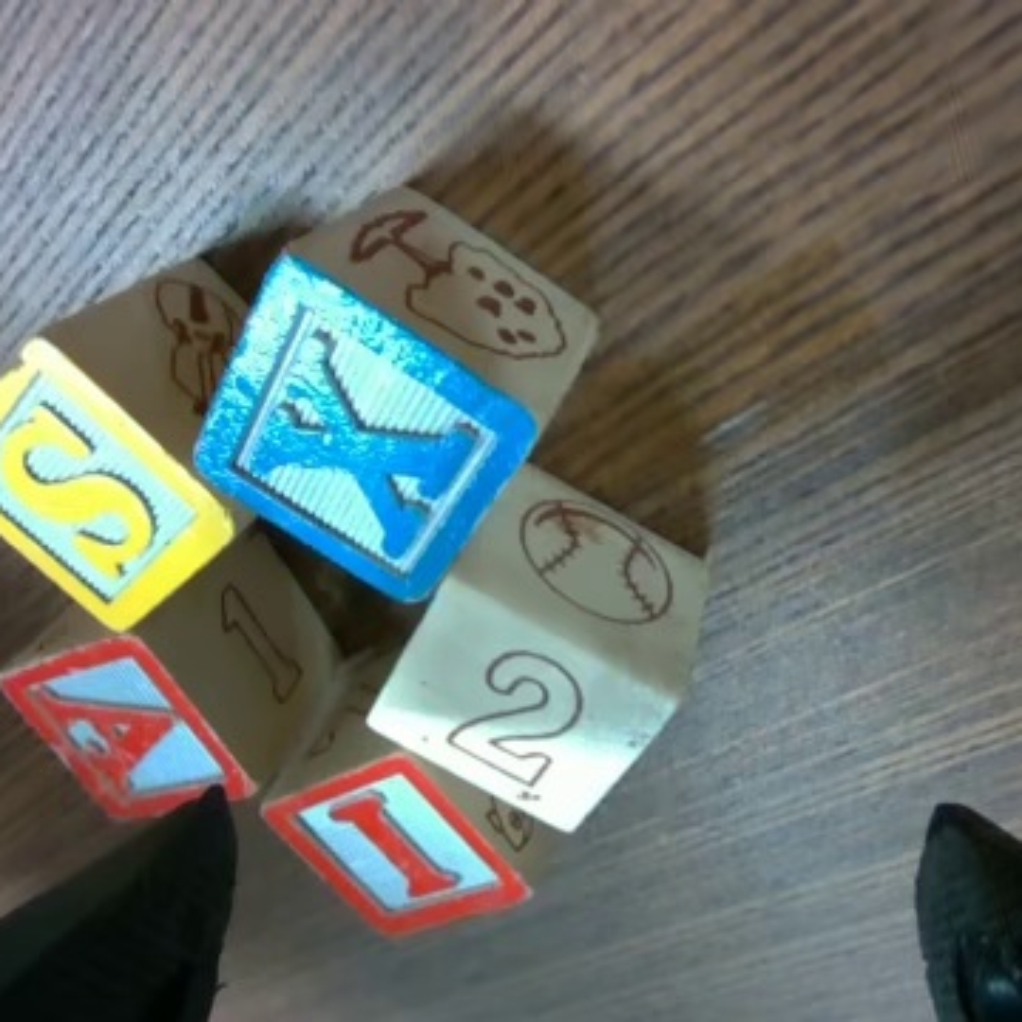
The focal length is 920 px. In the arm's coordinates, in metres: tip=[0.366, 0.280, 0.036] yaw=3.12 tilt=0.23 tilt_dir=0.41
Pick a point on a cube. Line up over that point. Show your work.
Cube: at (532, 696)
Where the gripper would land: (603, 741)
Offset right in the picture ≈ -0.009 m
Offset up in the picture ≈ 0.006 m
Picture right, in the arm's axes = (cos(yaw), sin(yaw)) = (cos(3.12), sin(3.12)) = (-1.000, 0.022)
Picture up, in the arm's axes = (-sin(yaw), cos(yaw)) = (-0.022, -1.000)
Move = offset right * picture right + offset up * picture up = -0.009 * (-1.000, 0.022) + 0.006 * (-0.022, -1.000) = (0.009, -0.006) m
Goal = tip + move = (0.366, 0.280) + (0.009, -0.006) = (0.375, 0.274) m
Distance to move = sqrt(0.009^2 + (-0.006)^2) = 0.011 m
Lined up to begin with (within 0.02 m)? 0.011 < 0.02, so yes
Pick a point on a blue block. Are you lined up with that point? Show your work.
Blue block: at (367, 444)
Where the gripper would land: (603, 741)
Offset right in the picture ≈ -0.025 m
Offset up in the picture ≈ 0.037 m
Picture right, in the arm's axes = (cos(yaw), sin(yaw)) = (cos(3.12), sin(3.12)) = (-1.000, 0.022)
Picture up, in the arm's axes = (-sin(yaw), cos(yaw)) = (-0.022, -1.000)
Move = offset right * picture right + offset up * picture up = -0.025 * (-1.000, 0.022) + 0.037 * (-0.022, -1.000) = (0.024, -0.038) m
Goal = tip + move = (0.366, 0.280) + (0.024, -0.038) = (0.390, 0.242) m
Distance to move = sqrt(0.024^2 + (-0.038)^2) = 0.045 m
Lined up (within 0.02 m)? 0.045 >= 0.02, so no
